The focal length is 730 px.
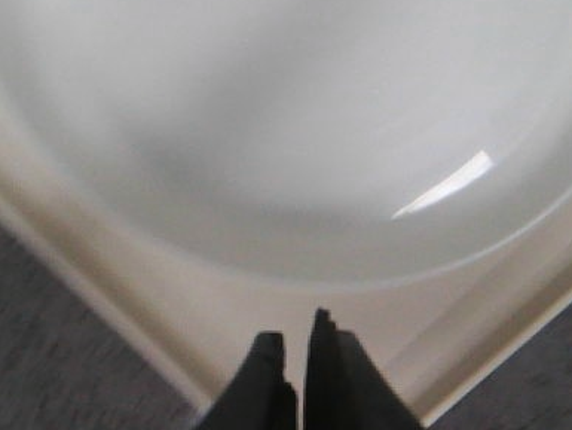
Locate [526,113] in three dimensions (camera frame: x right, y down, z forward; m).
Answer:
(0.067, -0.028, 0.201)

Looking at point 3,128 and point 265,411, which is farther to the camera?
point 3,128

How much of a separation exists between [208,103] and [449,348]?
0.326 feet

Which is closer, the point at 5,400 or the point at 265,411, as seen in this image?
the point at 265,411

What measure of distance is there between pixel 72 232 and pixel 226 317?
5.2 centimetres

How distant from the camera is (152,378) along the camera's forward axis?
21.9 centimetres

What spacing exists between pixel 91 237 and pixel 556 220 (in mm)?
135

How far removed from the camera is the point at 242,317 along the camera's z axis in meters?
0.215

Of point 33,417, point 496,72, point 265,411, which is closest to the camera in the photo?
point 265,411

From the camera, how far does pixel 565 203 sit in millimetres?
207

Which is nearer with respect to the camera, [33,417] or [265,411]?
[265,411]

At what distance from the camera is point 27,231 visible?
21.8 centimetres

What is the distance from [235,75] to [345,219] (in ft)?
0.169

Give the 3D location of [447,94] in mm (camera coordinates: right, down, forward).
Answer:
(46, -34, 204)

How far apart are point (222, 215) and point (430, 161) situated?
0.061m

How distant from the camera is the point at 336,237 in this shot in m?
0.204

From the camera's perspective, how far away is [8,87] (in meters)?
0.195

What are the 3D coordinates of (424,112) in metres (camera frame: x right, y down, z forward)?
(0.039, -0.029, 0.205)

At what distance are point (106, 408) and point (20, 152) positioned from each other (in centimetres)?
8.0

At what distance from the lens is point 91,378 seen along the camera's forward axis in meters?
0.221

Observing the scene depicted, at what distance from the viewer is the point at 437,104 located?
0.670 feet

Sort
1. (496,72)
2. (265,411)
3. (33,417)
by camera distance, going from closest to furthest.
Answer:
(265,411), (496,72), (33,417)

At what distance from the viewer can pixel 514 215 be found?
19.5 centimetres
